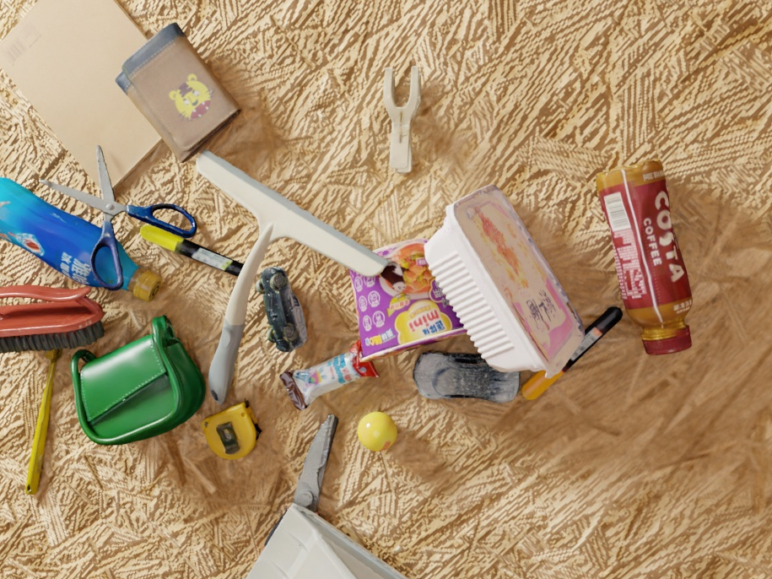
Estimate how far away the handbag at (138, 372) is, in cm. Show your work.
Edges: (78, 420), (198, 368)
Actual span across the view ~ 14.3 cm
Span in pixels = sqrt((198 - 78)**2 + (420 - 368)**2) = 131 px
Focal length ~ 770 px
Depth = focal length * actual span / span in pixels = 770 * 14.3 / 131 = 84.1 cm
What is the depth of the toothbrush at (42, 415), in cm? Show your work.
Edges: (53, 350), (31, 494)
Actual span across the view ~ 16.9 cm
Span in pixels = sqrt((53 - 31)**2 + (494 - 350)**2) = 146 px
Depth = focal length * actual span / span in pixels = 770 * 16.9 / 146 = 89.1 cm
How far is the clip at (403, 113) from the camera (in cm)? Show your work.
Edges: (411, 69), (410, 171)
Actual span across the view ~ 10.0 cm
Span in pixels = sqrt((411 - 410)**2 + (171 - 69)**2) = 102 px
Depth = focal length * actual span / span in pixels = 770 * 10.0 / 102 = 75.5 cm
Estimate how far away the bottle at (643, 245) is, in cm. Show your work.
Edges: (627, 167), (670, 353)
Actual span across the view ~ 17.6 cm
Span in pixels = sqrt((670 - 627)**2 + (353 - 167)**2) = 191 px
Depth = focal length * actual span / span in pixels = 770 * 17.6 / 191 = 71.0 cm
